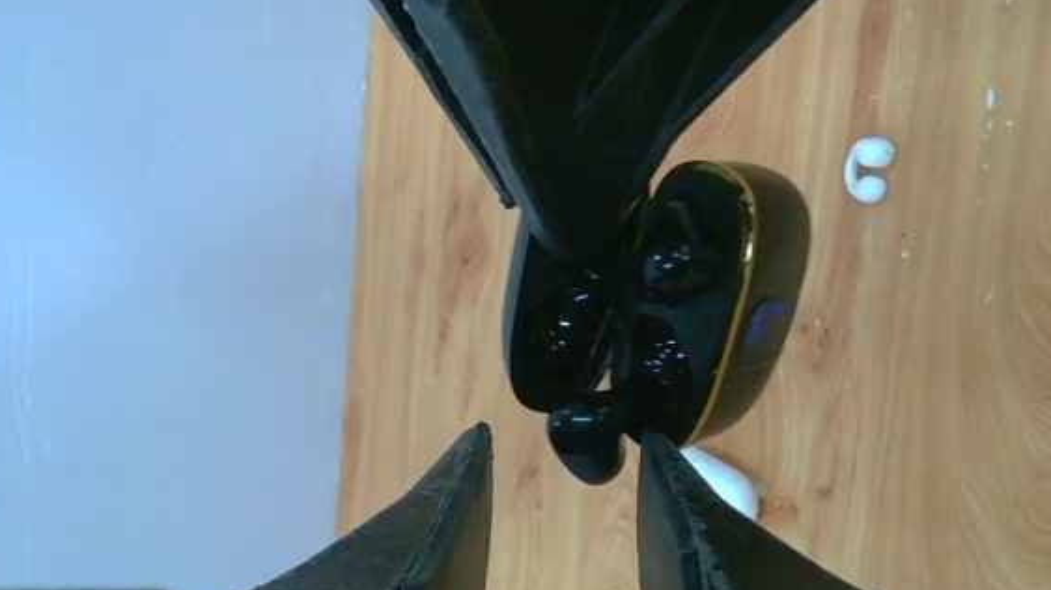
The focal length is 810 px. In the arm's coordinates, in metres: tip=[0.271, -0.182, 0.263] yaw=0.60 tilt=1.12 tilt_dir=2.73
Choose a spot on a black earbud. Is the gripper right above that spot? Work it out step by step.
Black earbud: pixel (588, 437)
Going straight down, the gripper lands at: (565, 445)
Gap right in the image ≈ 0.007 m
Gap up in the image ≈ 0.003 m
Image right, in the arm's axes = (cos(yaw), sin(yaw)) = (cos(0.60), sin(0.60)) = (0.825, 0.565)
Image up, in the arm's axes = (-sin(yaw), cos(yaw)) = (-0.565, 0.825)
Move = gap right × image right + gap up × image up = 0.007 × (0.825, 0.565) + 0.003 × (-0.565, 0.825) = (0.004, 0.006) m
Target = tip + move = (0.271, -0.182) + (0.004, 0.006) = (0.275, -0.176) m
Length of the move = √(0.004² + 0.006²) = 0.007 m
Lined up (within 0.02 m)? 0.007 < 0.02, so yes
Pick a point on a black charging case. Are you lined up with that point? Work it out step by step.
Black charging case: pixel (706, 297)
Going straight down, the gripper lands at: (565, 445)
Gap right in the image ≈ 0.026 m
Gap up in the image ≈ 0.027 m
Image right, in the arm's axes = (cos(yaw), sin(yaw)) = (cos(0.60), sin(0.60)) = (0.825, 0.565)
Image up, in the arm's axes = (-sin(yaw), cos(yaw)) = (-0.565, 0.825)
Move = gap right × image right + gap up × image up = 0.026 × (0.825, 0.565) + 0.027 × (-0.565, 0.825) = (0.006, 0.037) m
Target = tip + move = (0.271, -0.182) + (0.006, 0.037) = (0.277, -0.145) m
Length of the move = √(0.006² + 0.037²) = 0.037 m
Lined up (within 0.02 m)? 0.037 ≥ 0.02, so no
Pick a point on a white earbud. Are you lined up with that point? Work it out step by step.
White earbud: pixel (872, 157)
Going straight down, the gripper lands at: (565, 445)
Gap right in the image ≈ -0.062 m (measured in the arm's xy plane; from this camera angle, the point appears right of the landing spot)
Gap up in the image ≈ 0.099 m
Image right, in the arm's axes = (cos(yaw), sin(yaw)) = (cos(0.60), sin(0.60)) = (0.825, 0.565)
Image up, in the arm's axes = (-sin(yaw), cos(yaw)) = (-0.565, 0.825)
Move = gap right × image right + gap up × image up = -0.062 × (0.825, 0.565) + 0.099 × (-0.565, 0.825) = (-0.107, 0.047) m
Target = tip + move = (0.271, -0.182) + (-0.107, 0.047) = (0.164, -0.135) m
Length of the move = √((-0.107)² + 0.047²) = 0.117 m
Lined up (within 0.02 m)? 0.117 ≥ 0.02, so no
